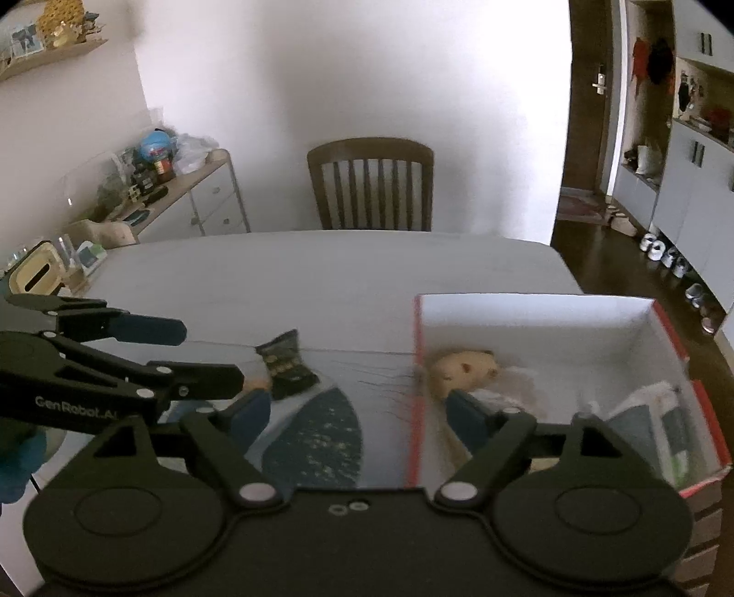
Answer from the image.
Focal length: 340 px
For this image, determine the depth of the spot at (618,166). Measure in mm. 1999 mm from the camera.
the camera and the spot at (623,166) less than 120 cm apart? Nope
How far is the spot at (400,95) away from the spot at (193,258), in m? Around 0.838 m.
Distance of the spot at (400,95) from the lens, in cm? Around 96.0 cm.
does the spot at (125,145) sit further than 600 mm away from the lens Yep
